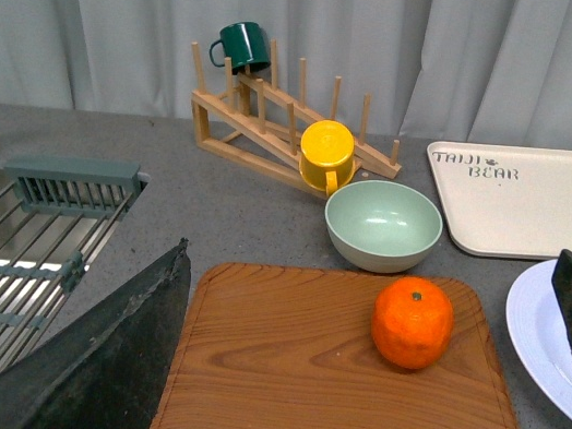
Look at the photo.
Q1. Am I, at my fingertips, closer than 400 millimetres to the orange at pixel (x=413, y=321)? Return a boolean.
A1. True

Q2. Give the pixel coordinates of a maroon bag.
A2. Maroon bag not found.

